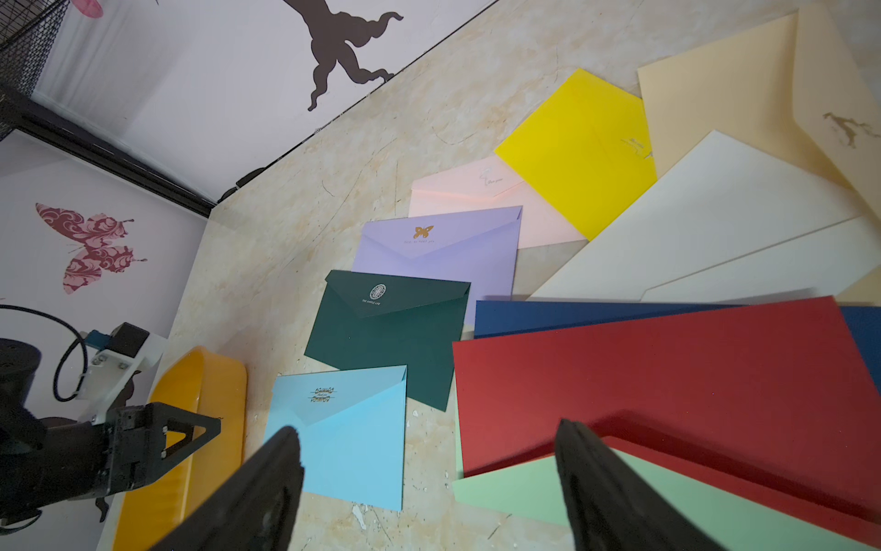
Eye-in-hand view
Q: Would moving the gripper leftward in the image take it from the red envelope at [744, 391] toward the pale green envelope at [521, 490]?
A: yes
Q: If I put my fingers on the left side of the dark green envelope at [387, 320], from the camera's view, are they between the dark green envelope at [387, 320] and the red envelope at [744, 391]?
A: no
Q: Which sideways error, right or left from the camera's view, does the gripper have when the dark green envelope at [387, 320] is the reference?
A: right
Q: To make 'the pink envelope at [482, 184] is ___ the camera than the pale green envelope at [521, 490]' false, which would you put in the blank, farther from or closer to?
A: closer to
